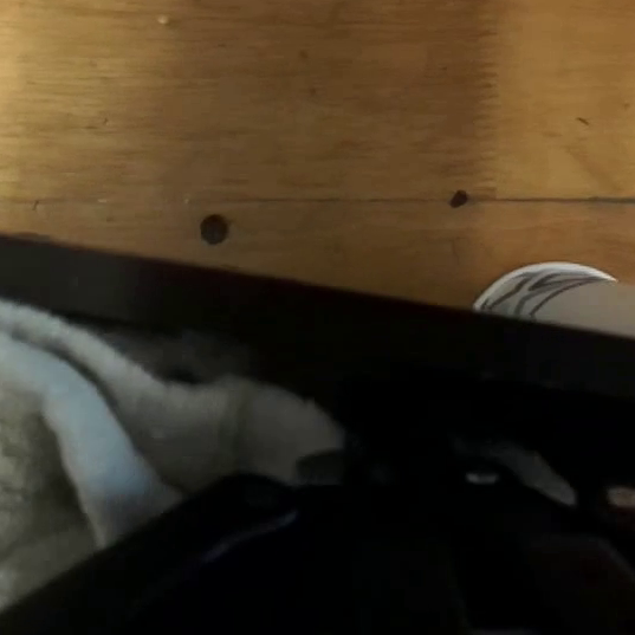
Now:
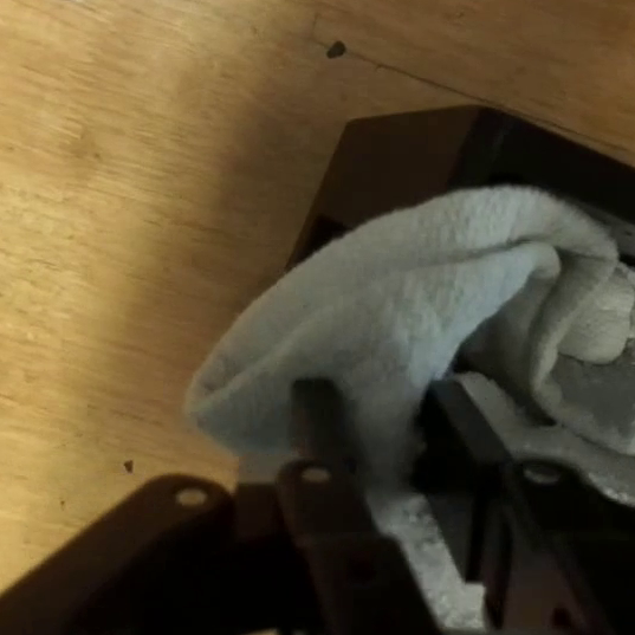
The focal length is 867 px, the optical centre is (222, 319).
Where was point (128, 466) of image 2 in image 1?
out of view
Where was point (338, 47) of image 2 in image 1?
out of view
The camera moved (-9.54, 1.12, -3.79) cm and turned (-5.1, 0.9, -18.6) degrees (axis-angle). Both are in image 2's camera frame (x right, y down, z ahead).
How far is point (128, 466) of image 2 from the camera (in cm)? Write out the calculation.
In image 1: out of view, so can't triangulate
Depth by eye ~ 31.7 cm
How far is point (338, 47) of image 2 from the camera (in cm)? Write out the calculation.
In image 1: out of view, so can't triangulate
Depth by eye ~ 29.2 cm
